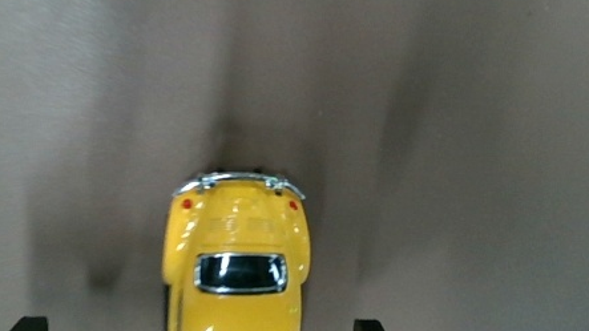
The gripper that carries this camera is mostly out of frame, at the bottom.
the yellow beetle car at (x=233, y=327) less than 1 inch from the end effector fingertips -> no
